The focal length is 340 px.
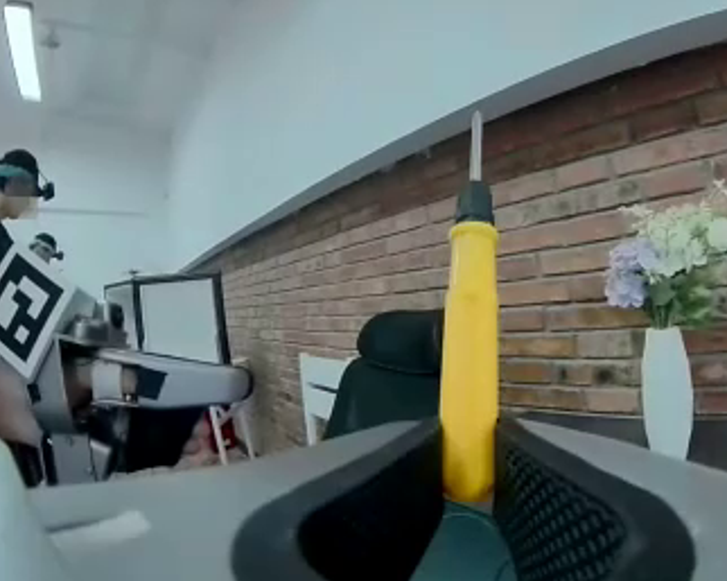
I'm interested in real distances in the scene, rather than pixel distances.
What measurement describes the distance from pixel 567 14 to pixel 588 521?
68.4cm

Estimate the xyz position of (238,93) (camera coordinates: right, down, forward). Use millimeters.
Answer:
(-689, -967, 1630)

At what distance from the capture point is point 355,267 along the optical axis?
1.13 m

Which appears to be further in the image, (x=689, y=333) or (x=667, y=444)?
(x=689, y=333)

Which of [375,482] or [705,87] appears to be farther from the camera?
[705,87]

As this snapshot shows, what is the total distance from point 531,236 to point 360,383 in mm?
571

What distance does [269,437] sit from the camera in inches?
74.30

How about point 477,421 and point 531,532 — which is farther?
point 477,421

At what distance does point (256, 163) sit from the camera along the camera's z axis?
4.633 ft

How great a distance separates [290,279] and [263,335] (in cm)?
44.7

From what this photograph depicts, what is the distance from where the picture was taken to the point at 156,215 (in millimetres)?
3227

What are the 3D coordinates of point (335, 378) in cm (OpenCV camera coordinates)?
(-10.2, 29.9, 120.0)

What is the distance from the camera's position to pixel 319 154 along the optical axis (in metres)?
1.02

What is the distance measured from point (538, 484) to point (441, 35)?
2.696 feet

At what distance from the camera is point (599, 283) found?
538 mm

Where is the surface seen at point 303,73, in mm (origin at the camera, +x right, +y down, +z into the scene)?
(-245, -737, 1091)

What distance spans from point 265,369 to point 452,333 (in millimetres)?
1816

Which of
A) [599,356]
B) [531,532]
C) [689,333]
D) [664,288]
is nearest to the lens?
[531,532]

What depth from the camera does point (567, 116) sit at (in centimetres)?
54.5

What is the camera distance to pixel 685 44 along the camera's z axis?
0.30 metres

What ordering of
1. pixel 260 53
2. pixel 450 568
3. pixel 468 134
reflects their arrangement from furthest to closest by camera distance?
pixel 260 53
pixel 468 134
pixel 450 568

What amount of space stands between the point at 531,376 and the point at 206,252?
6.443 ft

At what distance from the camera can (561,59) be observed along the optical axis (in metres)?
0.43
